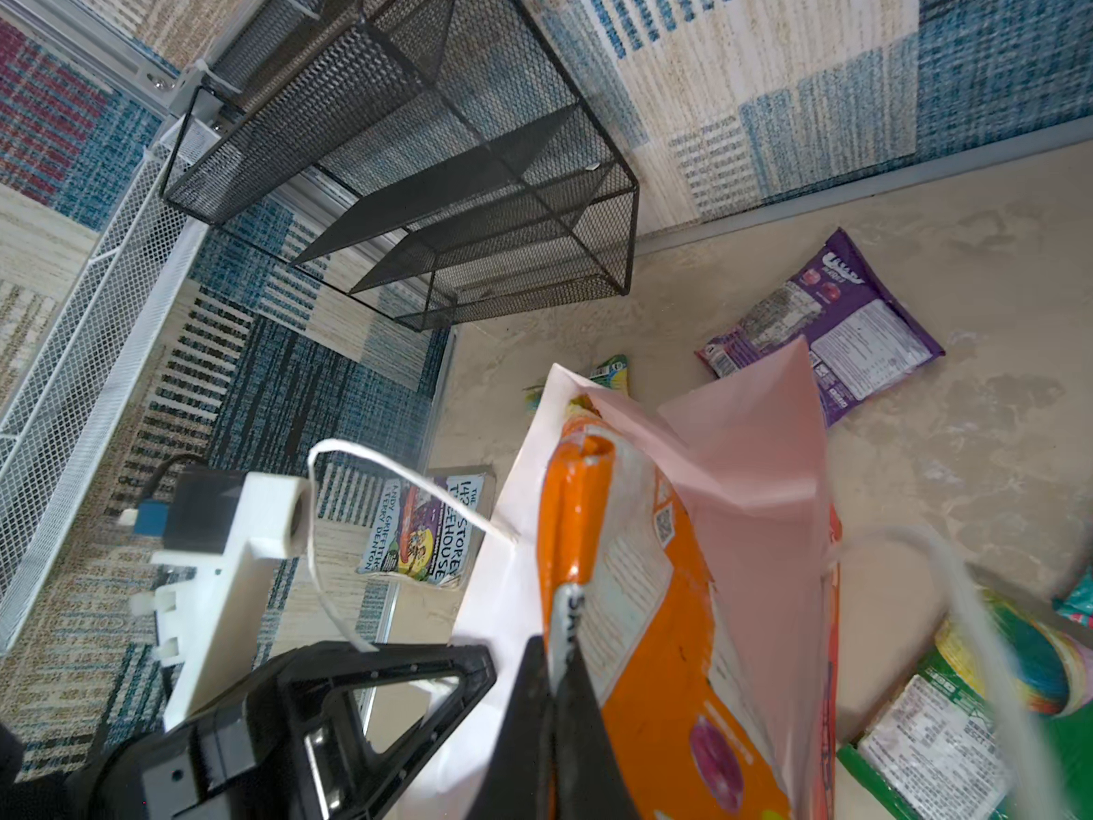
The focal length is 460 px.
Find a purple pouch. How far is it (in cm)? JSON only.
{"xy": [869, 343], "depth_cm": 36.3}
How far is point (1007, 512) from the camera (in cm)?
30.7
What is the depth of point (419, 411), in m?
0.767
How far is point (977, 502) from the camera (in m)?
0.317
